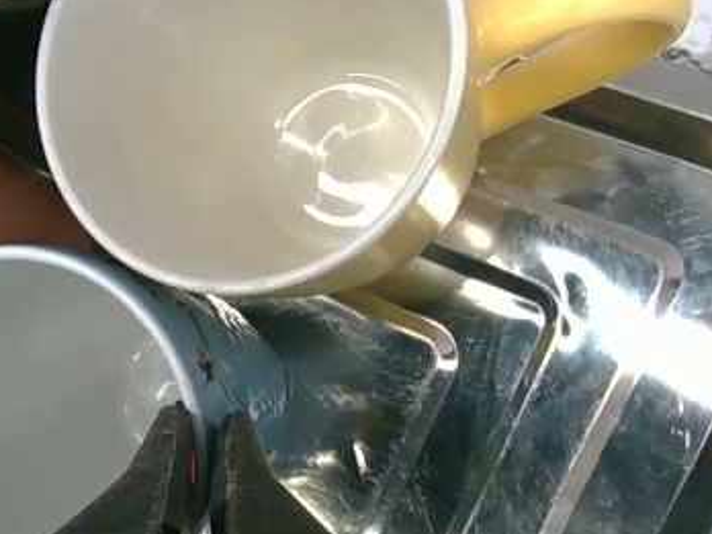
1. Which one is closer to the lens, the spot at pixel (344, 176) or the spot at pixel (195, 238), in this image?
The spot at pixel (195, 238)
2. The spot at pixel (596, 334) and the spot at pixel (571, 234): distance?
28 millimetres
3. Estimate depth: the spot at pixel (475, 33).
138 millimetres
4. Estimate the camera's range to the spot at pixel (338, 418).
240 millimetres
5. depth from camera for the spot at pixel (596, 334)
226 millimetres
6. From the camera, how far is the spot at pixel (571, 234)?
230 millimetres
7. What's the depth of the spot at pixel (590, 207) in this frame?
229 millimetres
